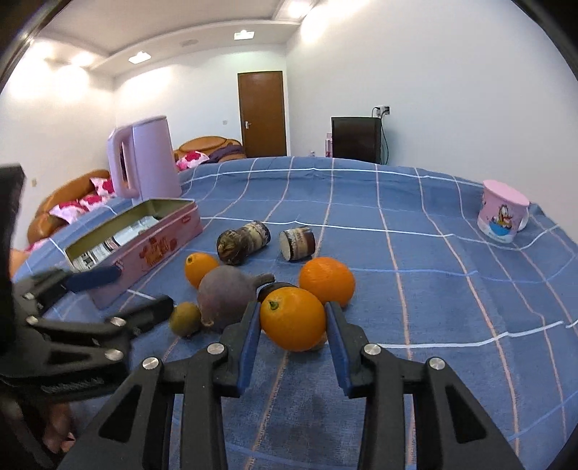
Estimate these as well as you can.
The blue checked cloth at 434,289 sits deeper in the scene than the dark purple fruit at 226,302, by 4.3cm.
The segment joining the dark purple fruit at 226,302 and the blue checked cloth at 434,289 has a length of 18.7cm.
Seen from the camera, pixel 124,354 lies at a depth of 6.8cm.
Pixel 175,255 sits 26.2cm from the camera.
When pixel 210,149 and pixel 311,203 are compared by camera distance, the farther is pixel 210,149.
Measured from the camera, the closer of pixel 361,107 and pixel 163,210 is pixel 163,210.
